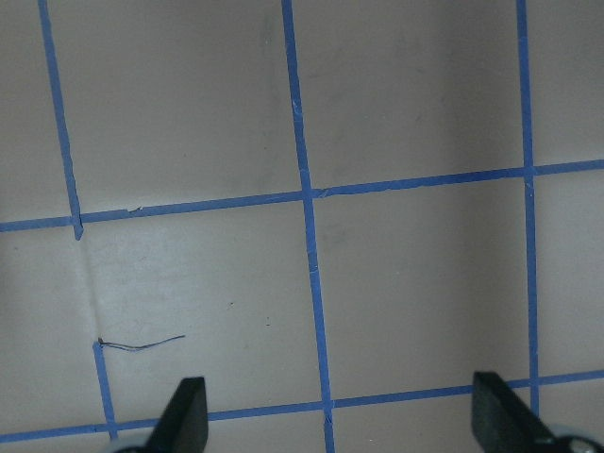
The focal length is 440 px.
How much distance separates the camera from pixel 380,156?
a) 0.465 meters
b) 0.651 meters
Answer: a
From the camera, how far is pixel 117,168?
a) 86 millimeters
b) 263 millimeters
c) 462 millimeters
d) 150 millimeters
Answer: c
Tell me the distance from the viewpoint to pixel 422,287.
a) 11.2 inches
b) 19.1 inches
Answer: b
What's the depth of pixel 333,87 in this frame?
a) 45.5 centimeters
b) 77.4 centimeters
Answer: a
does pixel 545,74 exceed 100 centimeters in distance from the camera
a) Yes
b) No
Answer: b
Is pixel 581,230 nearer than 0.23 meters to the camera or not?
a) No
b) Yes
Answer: a
